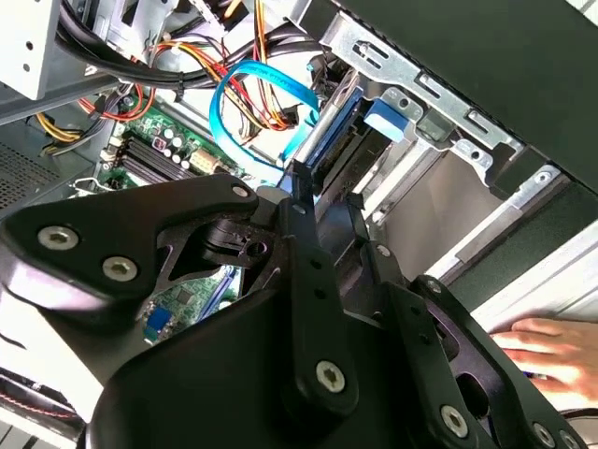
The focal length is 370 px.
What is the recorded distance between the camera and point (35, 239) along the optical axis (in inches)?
2.52

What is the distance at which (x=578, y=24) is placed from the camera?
110mm

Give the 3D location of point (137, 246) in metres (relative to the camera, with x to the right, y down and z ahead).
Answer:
(-0.032, 0.005, 0.074)

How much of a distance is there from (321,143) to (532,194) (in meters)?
0.088

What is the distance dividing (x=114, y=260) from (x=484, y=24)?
12.4cm

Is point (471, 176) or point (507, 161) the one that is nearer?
point (507, 161)

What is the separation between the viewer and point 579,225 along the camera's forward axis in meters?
0.140

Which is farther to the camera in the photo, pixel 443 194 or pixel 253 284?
pixel 443 194

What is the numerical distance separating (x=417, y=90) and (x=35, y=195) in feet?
1.034

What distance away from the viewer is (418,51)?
0.397 feet

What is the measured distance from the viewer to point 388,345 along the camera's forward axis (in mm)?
86

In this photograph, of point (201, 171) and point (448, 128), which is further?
point (201, 171)

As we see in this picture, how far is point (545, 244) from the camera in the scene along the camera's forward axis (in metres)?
0.146

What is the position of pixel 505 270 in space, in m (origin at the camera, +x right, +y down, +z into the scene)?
(0.088, 0.020, 0.155)

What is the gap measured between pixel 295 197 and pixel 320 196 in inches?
1.94

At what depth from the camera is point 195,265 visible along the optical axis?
103 mm

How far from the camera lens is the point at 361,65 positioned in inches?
5.13

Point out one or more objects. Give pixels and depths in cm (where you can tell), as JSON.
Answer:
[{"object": "disk", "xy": [331, 125], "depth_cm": 16.4}, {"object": "looping thin blue cable", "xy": [234, 103]}]
